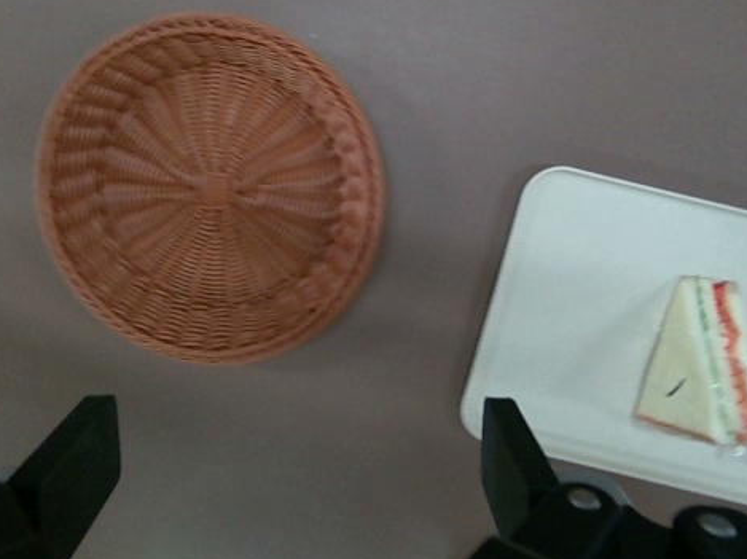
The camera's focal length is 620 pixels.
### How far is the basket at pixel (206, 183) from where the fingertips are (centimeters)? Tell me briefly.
Distance is 41.1 cm.

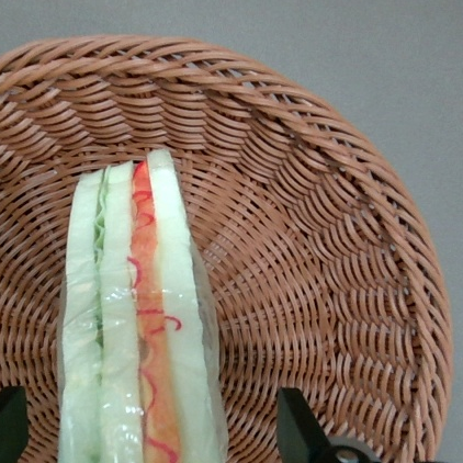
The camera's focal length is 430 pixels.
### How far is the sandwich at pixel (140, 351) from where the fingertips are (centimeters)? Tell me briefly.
Distance is 3.7 cm.

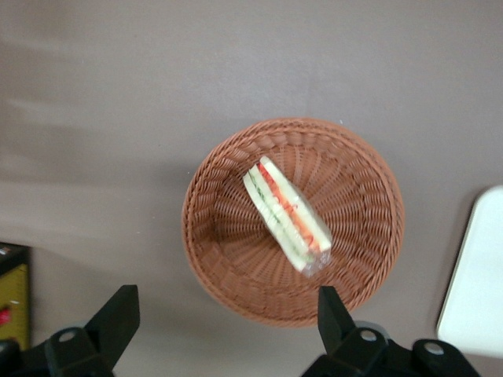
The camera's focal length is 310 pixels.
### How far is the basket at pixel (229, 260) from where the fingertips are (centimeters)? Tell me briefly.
Distance is 30.0 cm.

